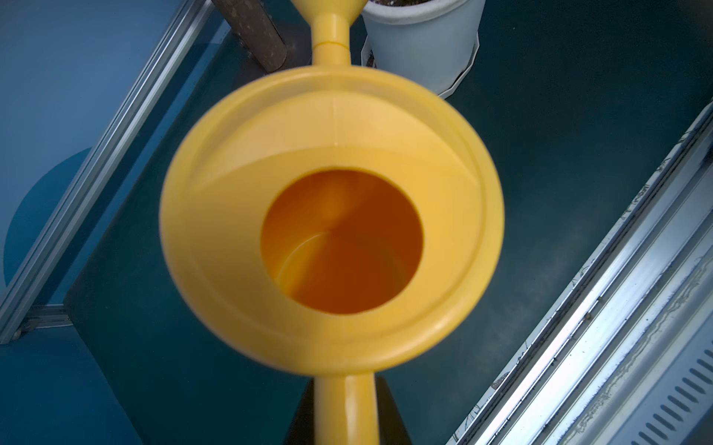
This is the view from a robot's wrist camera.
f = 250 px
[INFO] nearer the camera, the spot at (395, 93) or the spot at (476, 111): the spot at (395, 93)
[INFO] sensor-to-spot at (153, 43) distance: 44 centimeters
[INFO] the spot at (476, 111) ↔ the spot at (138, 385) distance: 70 centimeters
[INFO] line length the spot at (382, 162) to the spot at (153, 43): 60 centimeters
